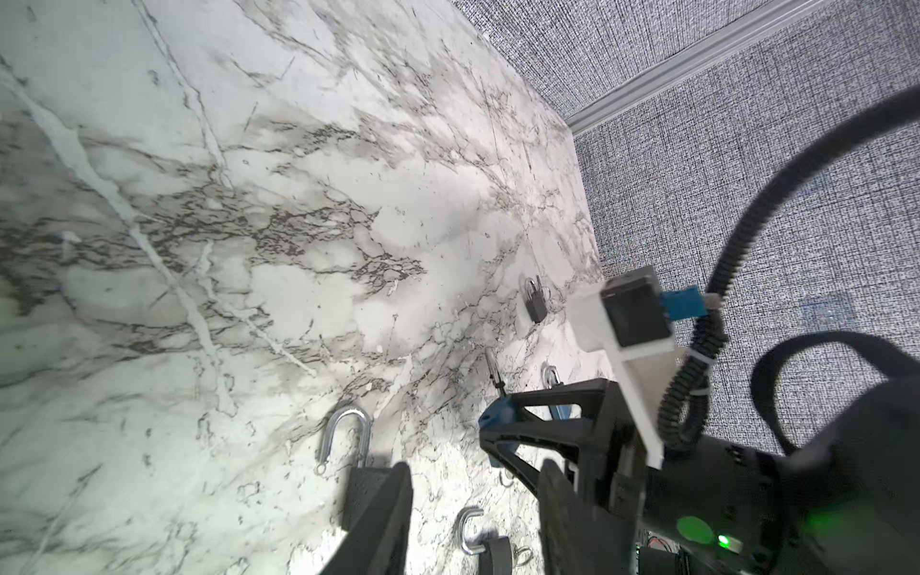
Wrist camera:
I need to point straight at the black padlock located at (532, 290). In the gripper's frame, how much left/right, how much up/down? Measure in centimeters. Move the gripper 7.9cm right and 9.1cm down.
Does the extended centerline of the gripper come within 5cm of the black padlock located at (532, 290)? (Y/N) N
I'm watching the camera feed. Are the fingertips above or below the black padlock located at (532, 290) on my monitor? The fingertips appear below the black padlock located at (532, 290) in the photo.
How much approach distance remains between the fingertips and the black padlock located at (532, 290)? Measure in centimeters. Around 30.4cm forward.
